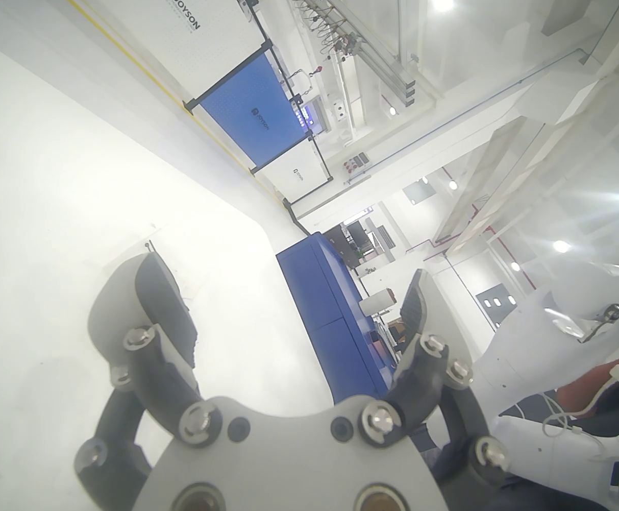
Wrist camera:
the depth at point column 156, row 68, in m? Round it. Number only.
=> 2.3
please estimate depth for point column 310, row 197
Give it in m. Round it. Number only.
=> 5.0
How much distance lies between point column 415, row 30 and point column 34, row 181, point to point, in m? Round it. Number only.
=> 5.9
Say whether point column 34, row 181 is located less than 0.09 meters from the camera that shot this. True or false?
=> false
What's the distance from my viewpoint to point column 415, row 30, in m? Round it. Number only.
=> 4.1
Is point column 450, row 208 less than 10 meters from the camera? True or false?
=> true
